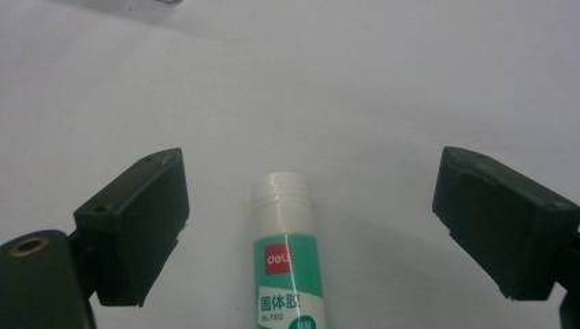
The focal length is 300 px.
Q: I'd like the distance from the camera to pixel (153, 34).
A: 204 millimeters.
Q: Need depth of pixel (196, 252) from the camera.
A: 134 millimeters.
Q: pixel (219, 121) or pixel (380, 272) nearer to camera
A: Pixel (380, 272).
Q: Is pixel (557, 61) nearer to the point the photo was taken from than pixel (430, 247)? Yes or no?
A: No.
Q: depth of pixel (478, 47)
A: 176 millimeters.
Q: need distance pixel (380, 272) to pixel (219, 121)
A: 112 millimeters.
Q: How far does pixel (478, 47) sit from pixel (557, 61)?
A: 41 millimeters.
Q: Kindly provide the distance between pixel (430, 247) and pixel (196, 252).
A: 102 millimeters.
